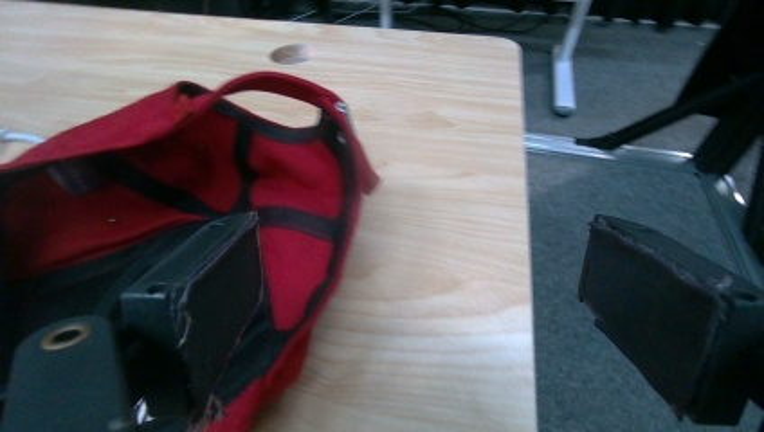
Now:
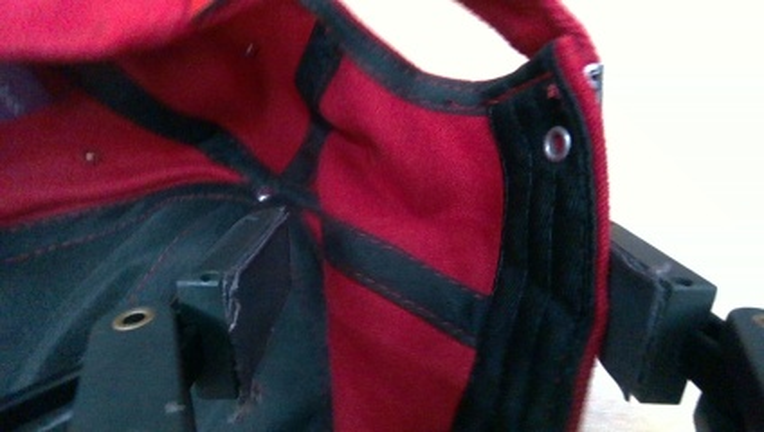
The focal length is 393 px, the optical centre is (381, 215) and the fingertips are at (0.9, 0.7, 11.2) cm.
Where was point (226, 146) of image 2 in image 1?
[192, 204]
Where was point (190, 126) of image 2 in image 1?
[173, 195]
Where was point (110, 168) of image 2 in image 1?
[127, 226]
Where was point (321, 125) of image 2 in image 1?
[247, 180]
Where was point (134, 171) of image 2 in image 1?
[141, 226]
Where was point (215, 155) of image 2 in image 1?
[186, 210]
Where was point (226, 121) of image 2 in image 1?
[191, 190]
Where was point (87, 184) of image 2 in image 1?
[114, 237]
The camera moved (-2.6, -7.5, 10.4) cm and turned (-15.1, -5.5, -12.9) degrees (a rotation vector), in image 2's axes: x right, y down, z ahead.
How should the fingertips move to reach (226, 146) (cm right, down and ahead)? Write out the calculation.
Match in image 1: (192, 204)
Lens distortion: small
Corrected for the turn = (192, 204) rotated by (15.1, 5.5, 12.9) degrees = (246, 61)
Shift in y = 61 − 146 = -85 px
Pixels from centre = 61 − 215 = -154 px
Depth = (focal length × move down − pixels from centre × move ahead) ÷ shift = (393 × (-7.5) − (-154) × 10.4) ÷ (-85) = (-2947.5 − (-1601.6)) ÷ (-85) = -1345.9 ÷ (-85) = 15.8 cm
Right of the camera = (x − centre x) × depth ÷ focal length = (226 − 381) × 15.8 ÷ 393 = -6.2 cm
Down from the camera = (y − centre y) × depth ÷ focal length = (146 − 215) × 15.8 ÷ 393 = -2.8 cm
Offset = (right, down, depth) − fingertips = (-6.2, -2.8, 15.8) − (0.9, 0.7, 11.2) = (-7.1, -3.5, 4.6) cm
Would the fingertips close on that exact spot? no
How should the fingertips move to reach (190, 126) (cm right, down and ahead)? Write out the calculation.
Match in image 1: (173, 195)
Lens distortion: small
Corrected for the turn = (173, 195) rotated by (15.1, 5.5, 12.9) degrees = (229, 48)
Shift in y = 48 − 126 = -78 px
Pixels from centre = 48 − 215 = -167 px
Depth = (focal length × move down − pixels from centre × move ahead) ÷ shift = (393 × (-7.5) − (-167) × 10.4) ÷ (-78) = (-2947.5 − (-1736.8)) ÷ (-78) = -1210.7 ÷ (-78) = 15.5 cm
Right of the camera = (x − centre x) × depth ÷ focal length = (190 − 381) × 15.5 ÷ 393 = -7.5 cm
Down from the camera = (y − centre y) × depth ÷ focal length = (126 − 215) × 15.5 ÷ 393 = -3.5 cm
Offset = (right, down, depth) − fingertips = (-7.5, -3.5, 15.5) − (0.9, 0.7, 11.2) = (-8.4, -4.2, 4.3) cm
Would the fingertips close on that exact spot? no
